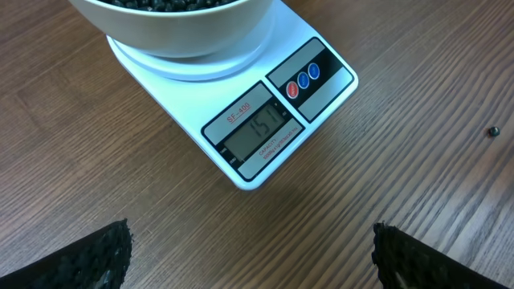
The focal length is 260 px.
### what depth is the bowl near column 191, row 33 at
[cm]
14.8 centimeters

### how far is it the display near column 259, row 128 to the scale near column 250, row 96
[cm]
2.7 centimeters

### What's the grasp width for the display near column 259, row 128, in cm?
2.0 centimeters

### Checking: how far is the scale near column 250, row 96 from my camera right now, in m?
0.214 meters

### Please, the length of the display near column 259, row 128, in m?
0.050 meters

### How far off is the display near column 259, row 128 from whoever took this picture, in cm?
21.0 centimeters

